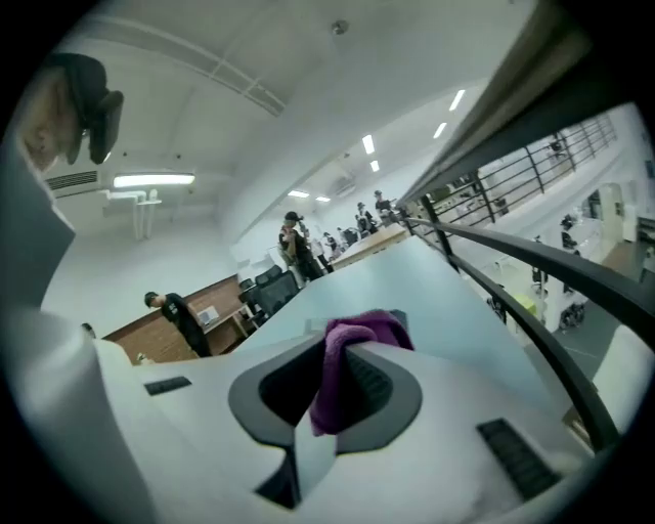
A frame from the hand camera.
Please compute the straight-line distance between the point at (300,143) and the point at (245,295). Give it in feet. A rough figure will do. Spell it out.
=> ten feet
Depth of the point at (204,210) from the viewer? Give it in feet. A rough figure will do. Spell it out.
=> ten feet
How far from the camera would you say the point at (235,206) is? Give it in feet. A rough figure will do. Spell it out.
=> ten feet
